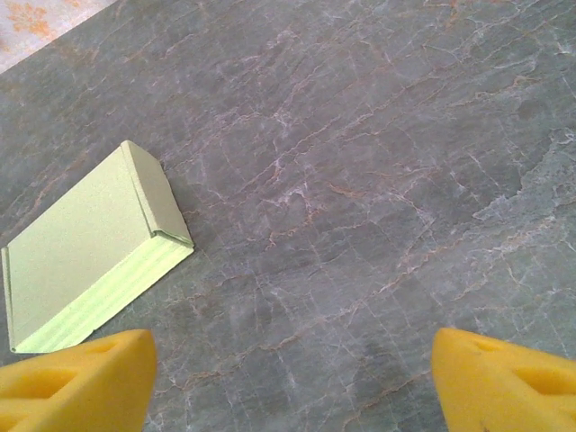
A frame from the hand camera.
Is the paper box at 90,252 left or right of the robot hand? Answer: Should be left.
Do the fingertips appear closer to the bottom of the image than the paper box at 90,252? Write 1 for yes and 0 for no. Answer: 1.
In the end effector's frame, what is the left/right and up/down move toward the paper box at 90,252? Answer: Shift 5.8 in left and 2.6 in down.
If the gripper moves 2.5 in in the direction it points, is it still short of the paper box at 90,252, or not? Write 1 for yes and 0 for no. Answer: 1
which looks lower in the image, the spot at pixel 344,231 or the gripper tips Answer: The gripper tips are lower in the image.
